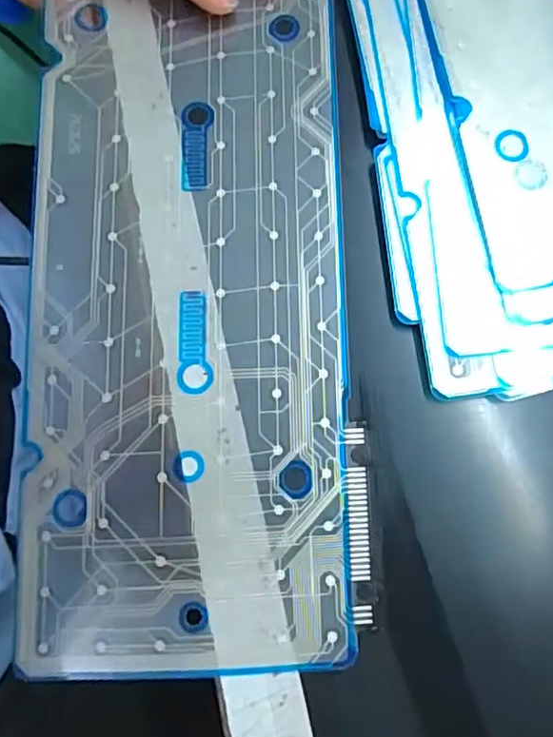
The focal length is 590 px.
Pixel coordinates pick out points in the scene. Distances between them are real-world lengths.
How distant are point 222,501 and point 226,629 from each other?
1.51 inches

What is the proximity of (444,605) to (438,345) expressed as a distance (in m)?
0.086

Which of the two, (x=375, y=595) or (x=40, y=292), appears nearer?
(x=375, y=595)

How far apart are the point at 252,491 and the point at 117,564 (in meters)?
0.048

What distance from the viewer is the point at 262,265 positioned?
210 millimetres

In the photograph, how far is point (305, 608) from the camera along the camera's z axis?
193 mm

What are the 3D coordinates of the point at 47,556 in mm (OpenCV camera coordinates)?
(-71, 59, 207)

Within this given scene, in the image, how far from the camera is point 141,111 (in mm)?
222

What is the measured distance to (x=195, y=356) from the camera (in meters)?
0.206

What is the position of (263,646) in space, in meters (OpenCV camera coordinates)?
(-0.002, 0.085, 0.193)

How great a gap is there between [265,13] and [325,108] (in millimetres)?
47

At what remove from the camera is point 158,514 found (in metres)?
0.202

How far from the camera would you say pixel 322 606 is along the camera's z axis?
0.192 m

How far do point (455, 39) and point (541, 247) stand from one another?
3.33 inches

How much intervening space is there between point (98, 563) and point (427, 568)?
0.106m

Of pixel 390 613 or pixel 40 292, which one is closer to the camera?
pixel 390 613

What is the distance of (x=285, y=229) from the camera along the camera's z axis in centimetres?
21.0

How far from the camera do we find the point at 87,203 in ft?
0.722

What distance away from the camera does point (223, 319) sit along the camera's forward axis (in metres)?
0.208

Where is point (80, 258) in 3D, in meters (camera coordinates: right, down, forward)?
(-0.067, -0.040, 0.216)
